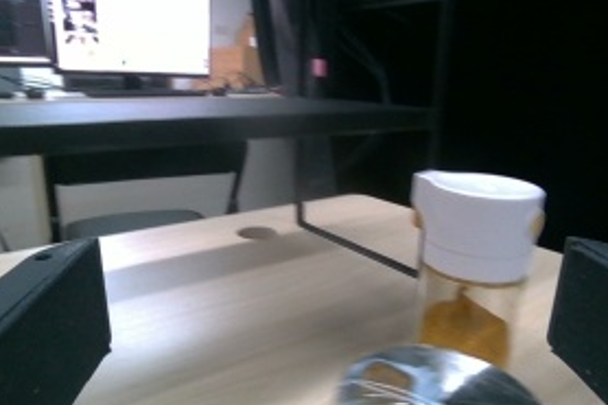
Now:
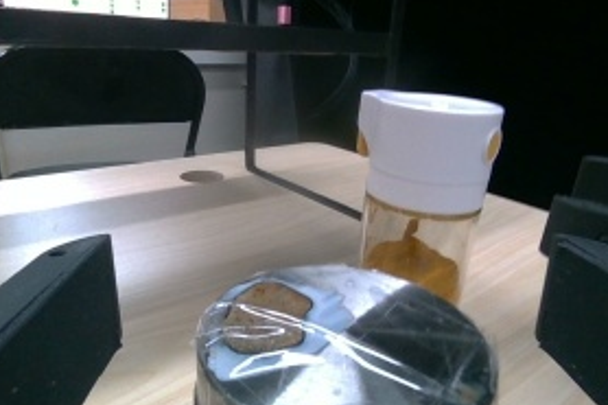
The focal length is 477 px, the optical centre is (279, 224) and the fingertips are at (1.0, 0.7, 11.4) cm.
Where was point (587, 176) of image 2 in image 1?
out of view
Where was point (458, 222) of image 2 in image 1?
[506, 288]
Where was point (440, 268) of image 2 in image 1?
[491, 326]
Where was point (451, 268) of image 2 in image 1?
[501, 326]
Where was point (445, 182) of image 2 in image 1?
[493, 256]
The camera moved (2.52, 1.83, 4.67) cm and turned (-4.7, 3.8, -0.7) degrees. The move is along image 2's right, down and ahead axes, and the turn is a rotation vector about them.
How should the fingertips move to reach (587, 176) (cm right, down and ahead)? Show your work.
Same point in image 1: out of view, so can't triangulate
Estimated depth ≈ 27.8 cm
Right of the camera = (x - centre x) × depth / focal length = (587 - 279) × 27.8 / 477 = 18.0 cm
Down from the camera = (y - centre y) × depth / focal length = (176 - 224) × 27.8 / 477 = -2.8 cm
From the fingertips = (right, down, depth) - fingertips = (18.0, -2.8, 27.8) - (1.0, 0.7, 11.4) = (17.0, -3.5, 16.4) cm
Between the fingers? no
